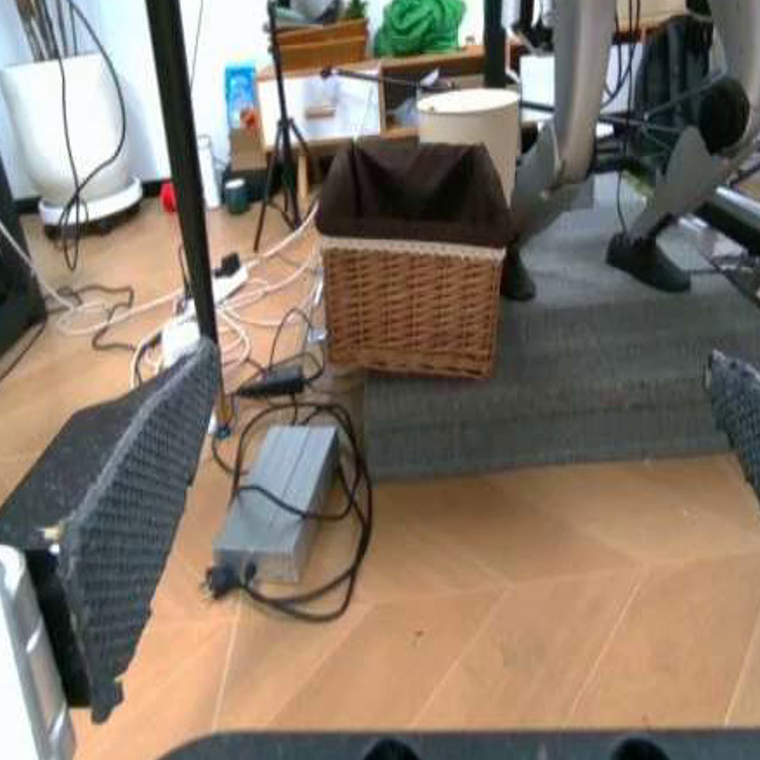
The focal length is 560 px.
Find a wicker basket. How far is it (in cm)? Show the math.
Position in the image: (412, 306)
Endpoints: (326, 300), (497, 313)
Apparent span = √((497 − 326)² + (313 − 300)²) = 171 px
True span ≈ 29.1 cm
Depth = focal length × true span ÷ apparent span = 560 × 29.1 ÷ 171 = 95.3 cm
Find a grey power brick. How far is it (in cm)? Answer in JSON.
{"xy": [295, 462], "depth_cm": 97.7}
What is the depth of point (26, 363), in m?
1.47
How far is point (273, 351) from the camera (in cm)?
139.0
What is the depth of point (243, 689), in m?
0.73
